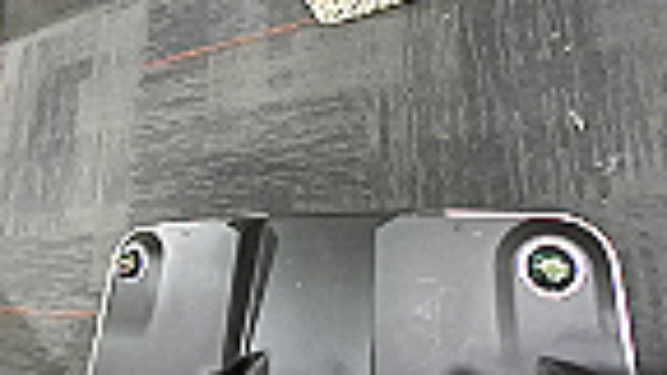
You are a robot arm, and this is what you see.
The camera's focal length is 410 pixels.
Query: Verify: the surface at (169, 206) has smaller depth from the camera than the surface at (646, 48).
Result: no
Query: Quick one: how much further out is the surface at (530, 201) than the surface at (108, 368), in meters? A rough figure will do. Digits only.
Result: 0.09
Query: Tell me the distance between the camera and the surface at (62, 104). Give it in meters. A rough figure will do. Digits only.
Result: 1.15
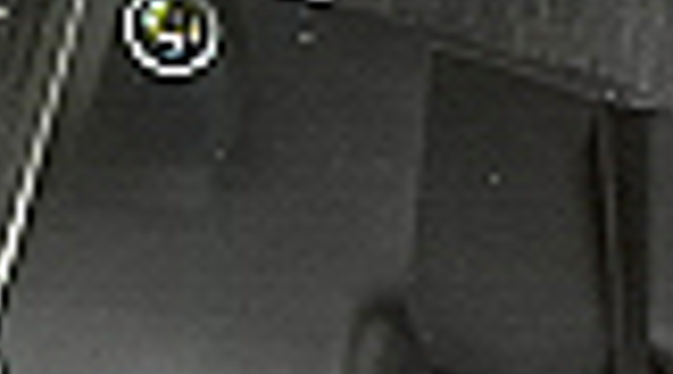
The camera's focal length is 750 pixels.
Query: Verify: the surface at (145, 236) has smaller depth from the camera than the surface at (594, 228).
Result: yes
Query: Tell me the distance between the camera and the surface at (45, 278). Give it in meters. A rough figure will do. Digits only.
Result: 0.39
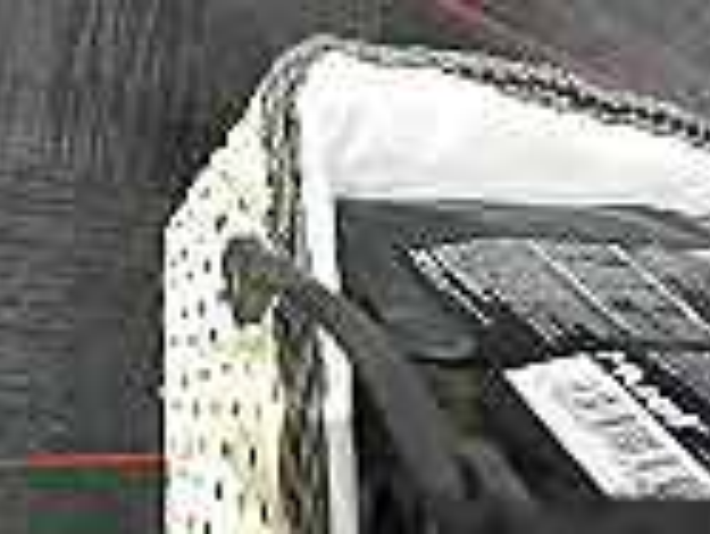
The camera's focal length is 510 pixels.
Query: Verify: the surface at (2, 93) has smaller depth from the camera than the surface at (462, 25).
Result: yes
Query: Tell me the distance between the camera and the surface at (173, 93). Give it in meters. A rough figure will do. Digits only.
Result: 0.37
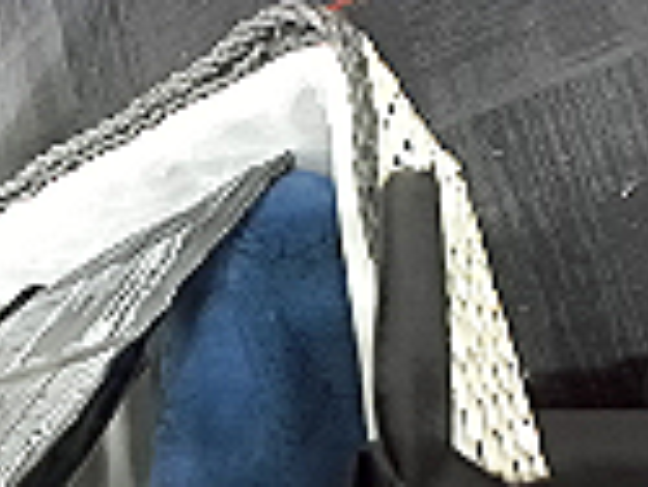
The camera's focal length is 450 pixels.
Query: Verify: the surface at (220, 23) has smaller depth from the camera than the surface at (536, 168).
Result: no
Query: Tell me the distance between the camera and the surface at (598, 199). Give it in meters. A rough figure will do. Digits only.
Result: 0.55
